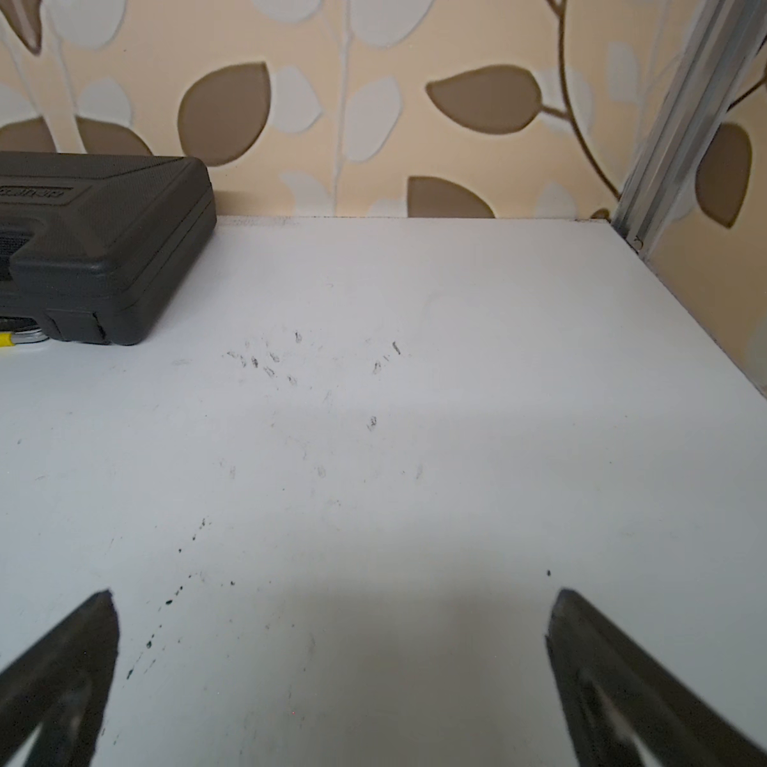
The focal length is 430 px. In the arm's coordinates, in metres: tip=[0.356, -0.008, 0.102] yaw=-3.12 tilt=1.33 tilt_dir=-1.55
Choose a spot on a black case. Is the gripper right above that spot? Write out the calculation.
Black case: pixel (67, 241)
Where the gripper would land: (330, 734)
Error right in the picture ≈ -0.167 m
Error up in the picture ≈ 0.222 m
Picture right, in the arm's axes = (cos(yaw), sin(yaw)) = (cos(-3.12), sin(-3.12)) = (-1.000, -0.022)
Picture up, in the arm's axes = (-sin(yaw), cos(yaw)) = (0.022, -1.000)
Move = error right × picture right + error up × picture up = -0.167 × (-1.000, -0.022) + 0.222 × (0.022, -1.000) = (0.172, -0.218) m
Goal = tip + move = (0.356, -0.008) + (0.172, -0.218) = (0.528, -0.226) m
Distance to move = √(0.172² + (-0.218)²) = 0.278 m
Lined up (within 0.02 m)? 0.278 ≥ 0.02, so no
